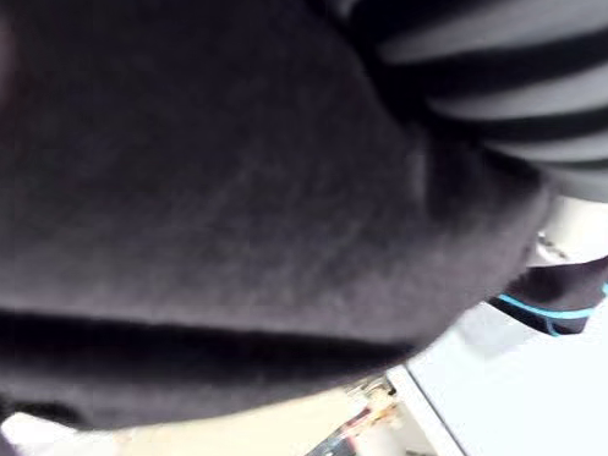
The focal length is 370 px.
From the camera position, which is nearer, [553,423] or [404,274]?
[404,274]

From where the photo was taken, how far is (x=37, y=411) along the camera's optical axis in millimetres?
77

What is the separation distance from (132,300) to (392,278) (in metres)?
0.048

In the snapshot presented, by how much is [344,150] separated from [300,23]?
2.1 centimetres

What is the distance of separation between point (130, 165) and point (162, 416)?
5.7cm

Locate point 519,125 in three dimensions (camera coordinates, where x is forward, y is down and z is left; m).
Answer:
(0.065, -0.019, -0.040)

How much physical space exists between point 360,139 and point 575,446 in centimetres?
69.6

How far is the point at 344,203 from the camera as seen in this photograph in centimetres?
6.5

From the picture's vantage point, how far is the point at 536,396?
1.828 feet

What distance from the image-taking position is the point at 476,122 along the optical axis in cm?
6.9

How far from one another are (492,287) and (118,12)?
91 millimetres

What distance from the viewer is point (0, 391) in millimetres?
70

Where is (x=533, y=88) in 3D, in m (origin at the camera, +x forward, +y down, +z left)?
(0.057, -0.023, -0.038)

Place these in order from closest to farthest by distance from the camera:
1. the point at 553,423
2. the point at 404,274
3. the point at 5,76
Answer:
the point at 5,76 < the point at 404,274 < the point at 553,423

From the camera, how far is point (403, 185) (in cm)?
6.9

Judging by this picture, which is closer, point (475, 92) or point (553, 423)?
point (475, 92)

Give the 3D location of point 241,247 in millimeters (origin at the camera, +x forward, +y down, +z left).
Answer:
(63, 3, 10)

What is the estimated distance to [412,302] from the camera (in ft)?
0.261

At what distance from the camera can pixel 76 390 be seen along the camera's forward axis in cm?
7.5

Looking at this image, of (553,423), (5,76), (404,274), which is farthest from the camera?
(553,423)

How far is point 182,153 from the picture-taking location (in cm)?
5.6

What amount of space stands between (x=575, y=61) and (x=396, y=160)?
3.1 centimetres

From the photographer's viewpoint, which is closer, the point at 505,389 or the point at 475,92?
the point at 475,92
